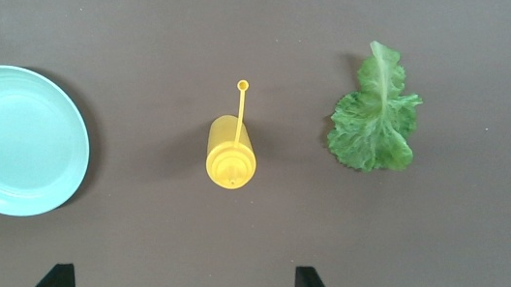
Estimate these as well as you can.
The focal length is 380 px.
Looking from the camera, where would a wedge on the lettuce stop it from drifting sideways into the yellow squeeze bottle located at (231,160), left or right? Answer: left
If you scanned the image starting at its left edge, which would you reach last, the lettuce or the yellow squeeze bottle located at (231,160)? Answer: the lettuce
